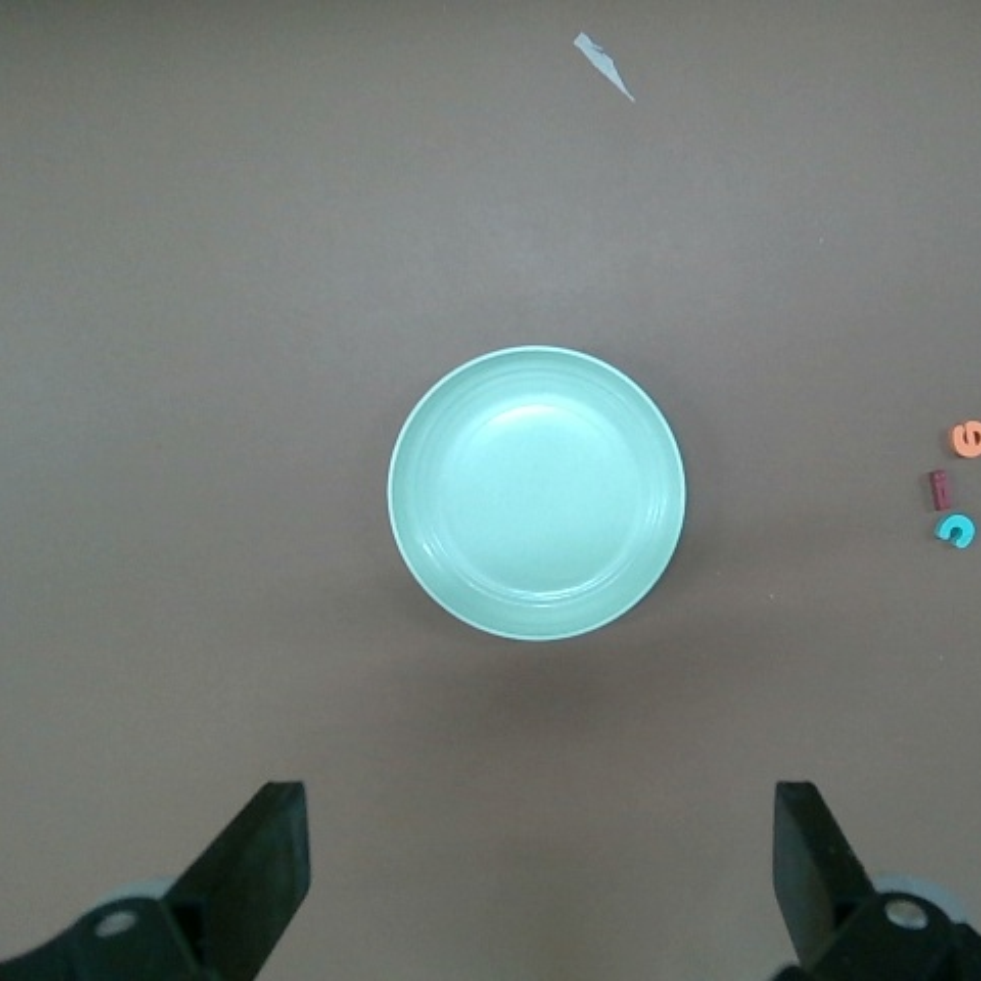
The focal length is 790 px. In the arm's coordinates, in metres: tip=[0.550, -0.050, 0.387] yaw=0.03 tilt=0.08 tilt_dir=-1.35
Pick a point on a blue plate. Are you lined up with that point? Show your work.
Blue plate: at (534, 485)
Where the gripper would land: (570, 497)
Offset right in the image ≈ -0.025 m
Offset up in the image ≈ 0.010 m
Image right, in the arm's axes = (cos(yaw), sin(yaw)) = (cos(0.03), sin(0.03)) = (1.000, 0.030)
Image up, in the arm's axes = (-sin(yaw), cos(yaw)) = (-0.030, 1.000)
Move = offset right * image right + offset up * image up = -0.025 * (1.000, 0.030) + 0.010 * (-0.030, 1.000) = (-0.025, 0.009) m
New position = tip + move = (0.550, -0.050) + (-0.025, 0.009) = (0.525, -0.041) m
Distance to move = sqrt((-0.025)^2 + 0.009^2) = 0.027 m
Lined up (within 0.02 m)? 0.027 >= 0.02, so no
